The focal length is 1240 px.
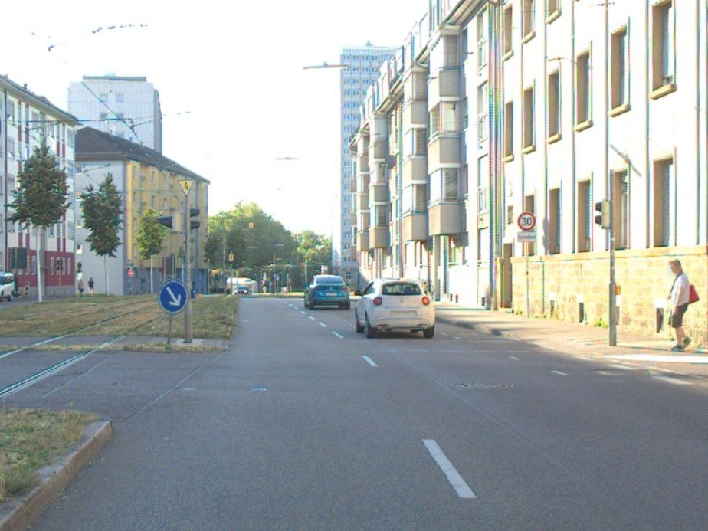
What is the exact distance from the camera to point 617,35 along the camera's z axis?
106 feet

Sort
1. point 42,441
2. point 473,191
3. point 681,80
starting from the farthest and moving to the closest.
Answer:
point 473,191
point 681,80
point 42,441

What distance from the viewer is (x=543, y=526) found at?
25.5 feet

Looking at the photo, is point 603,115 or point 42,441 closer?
point 42,441

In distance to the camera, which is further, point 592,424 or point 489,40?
point 489,40

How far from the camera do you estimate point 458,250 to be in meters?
55.7

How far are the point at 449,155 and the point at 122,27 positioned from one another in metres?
32.3

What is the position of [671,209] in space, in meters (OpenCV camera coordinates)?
(7.19, -1.20, 28.50)

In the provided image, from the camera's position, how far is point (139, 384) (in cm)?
1660

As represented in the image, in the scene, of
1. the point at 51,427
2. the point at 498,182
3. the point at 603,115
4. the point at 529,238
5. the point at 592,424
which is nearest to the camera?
the point at 51,427

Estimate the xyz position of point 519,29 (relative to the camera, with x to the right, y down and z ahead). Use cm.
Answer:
(560, -766, 4252)

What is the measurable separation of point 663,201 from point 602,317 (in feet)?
15.6

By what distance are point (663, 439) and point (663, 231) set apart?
1773cm

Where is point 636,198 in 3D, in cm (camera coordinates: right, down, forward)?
(680, -155, 3036)

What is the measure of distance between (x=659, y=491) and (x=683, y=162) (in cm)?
1899

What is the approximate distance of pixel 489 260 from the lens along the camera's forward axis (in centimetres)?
4698

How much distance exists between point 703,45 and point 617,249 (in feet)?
21.8

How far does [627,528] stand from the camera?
7.70 m

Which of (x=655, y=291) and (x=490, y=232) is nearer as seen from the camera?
(x=655, y=291)

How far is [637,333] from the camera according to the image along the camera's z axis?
29142 mm

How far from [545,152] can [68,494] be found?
3225cm

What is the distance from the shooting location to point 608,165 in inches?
1288

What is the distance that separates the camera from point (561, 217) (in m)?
37.2
